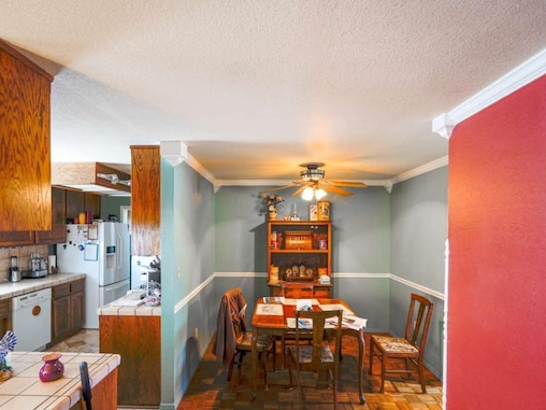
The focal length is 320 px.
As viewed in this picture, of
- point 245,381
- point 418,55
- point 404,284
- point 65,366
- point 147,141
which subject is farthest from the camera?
point 404,284

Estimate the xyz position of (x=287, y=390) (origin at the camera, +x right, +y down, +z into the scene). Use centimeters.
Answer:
(14, 185, 320)

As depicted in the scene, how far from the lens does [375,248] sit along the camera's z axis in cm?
515

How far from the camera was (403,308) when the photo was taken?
4.59m

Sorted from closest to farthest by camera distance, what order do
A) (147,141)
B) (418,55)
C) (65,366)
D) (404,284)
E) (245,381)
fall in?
(418,55) < (65,366) < (147,141) < (245,381) < (404,284)

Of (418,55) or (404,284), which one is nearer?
(418,55)

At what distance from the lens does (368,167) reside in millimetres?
4044

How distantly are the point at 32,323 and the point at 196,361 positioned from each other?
2102 millimetres

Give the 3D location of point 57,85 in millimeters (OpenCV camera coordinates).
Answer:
(-1108, -612, 1604)

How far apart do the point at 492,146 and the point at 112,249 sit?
5102 mm

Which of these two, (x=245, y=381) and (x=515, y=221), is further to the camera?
(x=245, y=381)

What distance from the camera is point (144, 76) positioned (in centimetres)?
150

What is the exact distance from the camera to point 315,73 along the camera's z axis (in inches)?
57.8

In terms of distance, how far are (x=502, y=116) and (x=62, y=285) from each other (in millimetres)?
5176

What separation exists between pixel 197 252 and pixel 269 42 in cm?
299

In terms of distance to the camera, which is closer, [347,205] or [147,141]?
[147,141]

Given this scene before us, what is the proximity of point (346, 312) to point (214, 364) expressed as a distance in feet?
5.53

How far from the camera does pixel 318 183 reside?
3.62m

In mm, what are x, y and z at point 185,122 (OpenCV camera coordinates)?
(-616, -579, 2218)

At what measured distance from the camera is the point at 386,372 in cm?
327

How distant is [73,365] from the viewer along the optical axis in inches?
65.4

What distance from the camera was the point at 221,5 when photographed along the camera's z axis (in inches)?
39.6

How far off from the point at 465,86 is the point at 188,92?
1.42 meters
